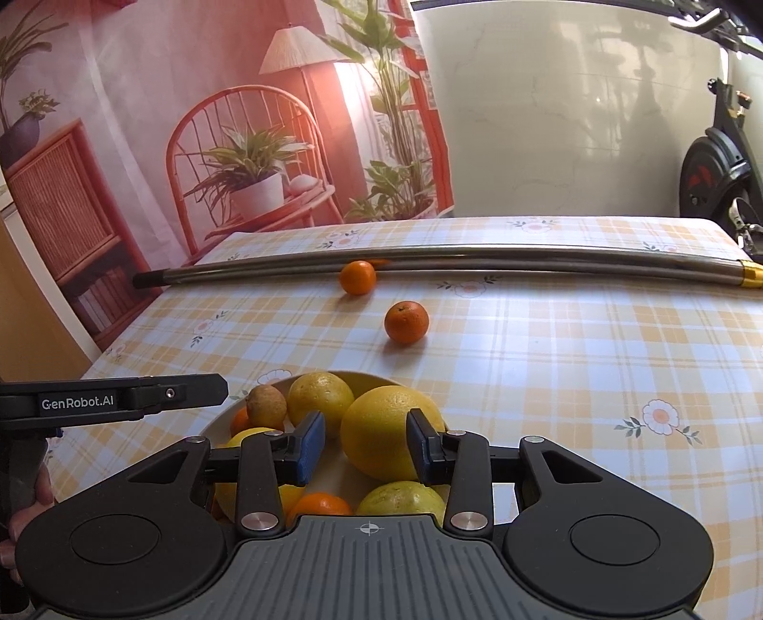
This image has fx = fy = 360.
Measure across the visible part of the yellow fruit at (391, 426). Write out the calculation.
Actual size ≈ 5.5 cm
Endpoints: (364, 473), (413, 389)
Size in pixels = √((413 − 364)² + (473 − 389)²) = 97 px
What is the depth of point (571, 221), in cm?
40.7
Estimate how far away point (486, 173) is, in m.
1.241
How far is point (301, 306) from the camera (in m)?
0.394
